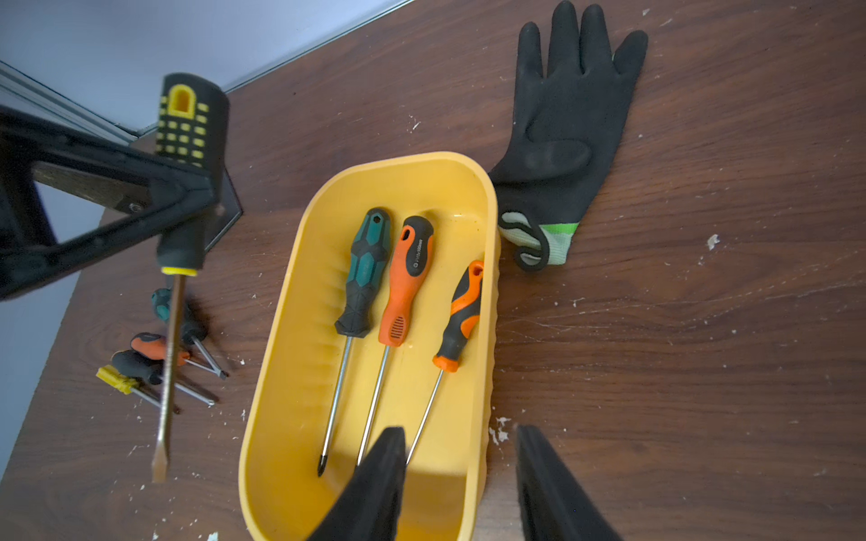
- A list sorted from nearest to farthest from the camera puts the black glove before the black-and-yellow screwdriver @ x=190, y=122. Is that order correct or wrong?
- wrong
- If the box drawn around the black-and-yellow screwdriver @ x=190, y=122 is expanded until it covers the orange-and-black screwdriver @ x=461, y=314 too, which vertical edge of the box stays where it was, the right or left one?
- left
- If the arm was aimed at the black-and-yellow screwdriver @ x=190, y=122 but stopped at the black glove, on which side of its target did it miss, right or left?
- right
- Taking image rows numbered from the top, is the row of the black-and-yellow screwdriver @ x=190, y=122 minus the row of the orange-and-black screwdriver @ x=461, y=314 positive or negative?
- negative
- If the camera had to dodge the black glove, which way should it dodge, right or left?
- left
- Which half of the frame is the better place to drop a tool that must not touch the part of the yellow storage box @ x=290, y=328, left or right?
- right
